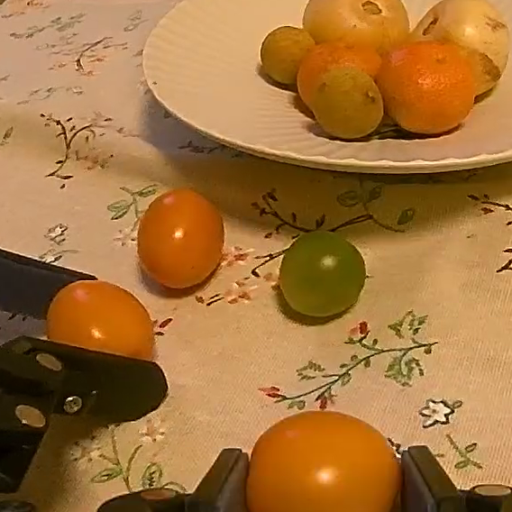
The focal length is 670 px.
Which is safer from a crop that removes the top part of the photo, the orange fruit @ 426,81 or the green fruit @ 321,272? the green fruit
If the wrist camera rolled 180 degrees about its lens axis, on which side of the green fruit @ 321,272 would the orange fruit @ 426,81 appear, left or right? left
Which of the green fruit @ 321,272 or the orange fruit @ 426,81 does not have the other one to its right, from the camera's view? the orange fruit
